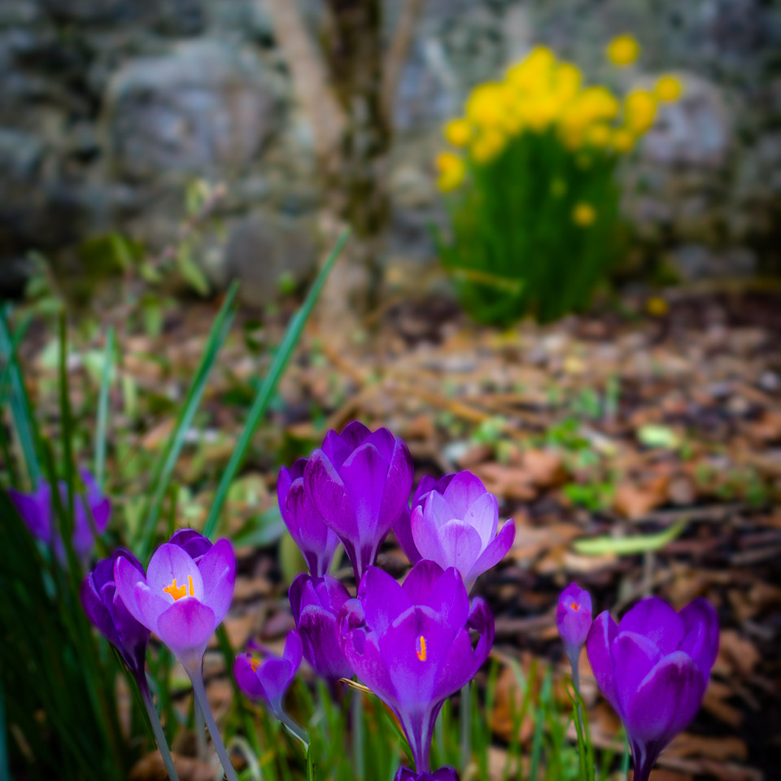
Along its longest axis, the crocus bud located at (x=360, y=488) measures 4.8 cm.
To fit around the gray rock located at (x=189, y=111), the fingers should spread 26.8 cm.
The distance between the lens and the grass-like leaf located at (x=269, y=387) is 48.9 cm.
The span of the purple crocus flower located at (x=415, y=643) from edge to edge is 4.3 cm.
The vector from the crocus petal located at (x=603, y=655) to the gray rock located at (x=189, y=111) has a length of 153.0 cm.
